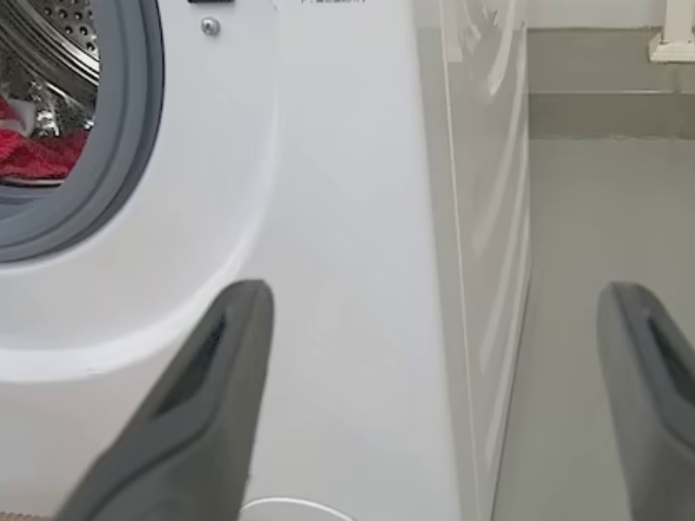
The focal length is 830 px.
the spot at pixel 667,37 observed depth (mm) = 1238
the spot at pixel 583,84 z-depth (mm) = 1205
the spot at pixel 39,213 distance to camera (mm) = 490
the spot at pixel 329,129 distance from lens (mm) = 385
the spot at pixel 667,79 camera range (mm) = 1176
